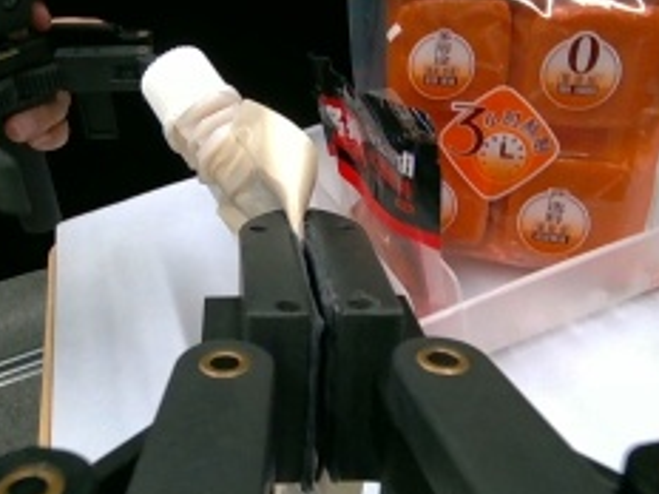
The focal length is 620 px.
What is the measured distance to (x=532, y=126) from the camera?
1.100 ft

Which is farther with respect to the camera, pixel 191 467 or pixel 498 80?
pixel 498 80

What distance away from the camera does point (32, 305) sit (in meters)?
1.504

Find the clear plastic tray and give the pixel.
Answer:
[612,276]

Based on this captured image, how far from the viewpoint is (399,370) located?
7.0 cm

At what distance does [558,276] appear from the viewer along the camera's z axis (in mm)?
308

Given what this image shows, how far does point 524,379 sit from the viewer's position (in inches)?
12.70

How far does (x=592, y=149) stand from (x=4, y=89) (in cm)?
29.2

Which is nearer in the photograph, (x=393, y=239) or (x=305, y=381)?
(x=305, y=381)

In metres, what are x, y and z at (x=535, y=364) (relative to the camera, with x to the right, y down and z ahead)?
(0.101, 0.059, 0.328)

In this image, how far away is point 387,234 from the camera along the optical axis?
0.305 metres

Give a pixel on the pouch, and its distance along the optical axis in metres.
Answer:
(248, 149), 0.127 metres

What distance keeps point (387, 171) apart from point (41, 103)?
0.176 m

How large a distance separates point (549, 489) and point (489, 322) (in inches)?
10.41

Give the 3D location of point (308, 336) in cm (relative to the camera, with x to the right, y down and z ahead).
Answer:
(-0.3, 1.1, 7.8)

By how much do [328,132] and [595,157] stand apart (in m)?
0.138

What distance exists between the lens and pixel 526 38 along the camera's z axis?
320 millimetres

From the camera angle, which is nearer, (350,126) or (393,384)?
(393,384)

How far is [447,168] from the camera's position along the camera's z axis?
35.7cm
